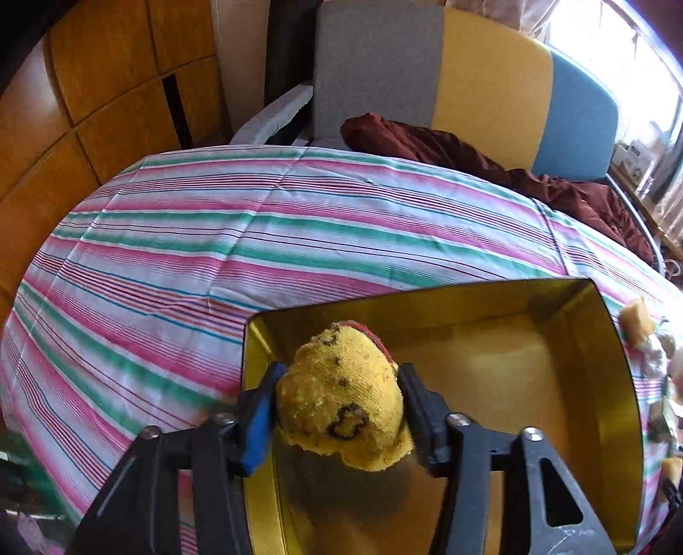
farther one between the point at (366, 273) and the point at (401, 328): The point at (366, 273)
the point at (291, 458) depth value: 14cm
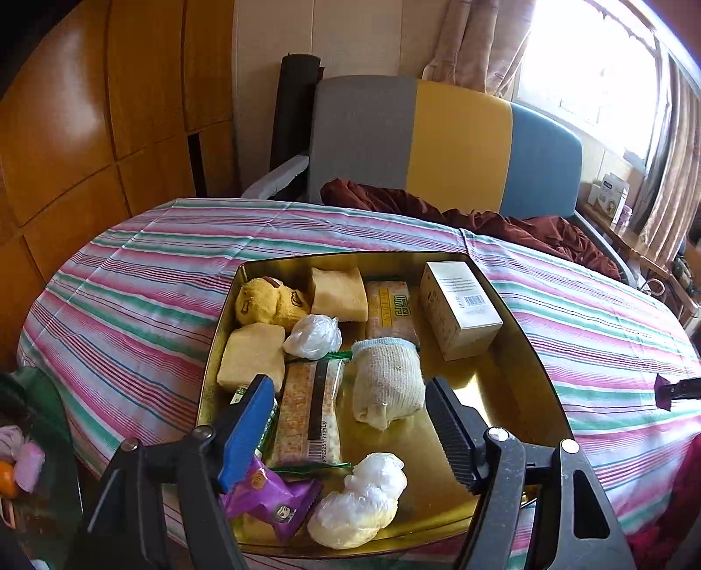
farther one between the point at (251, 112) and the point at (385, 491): The point at (251, 112)
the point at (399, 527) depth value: 15cm
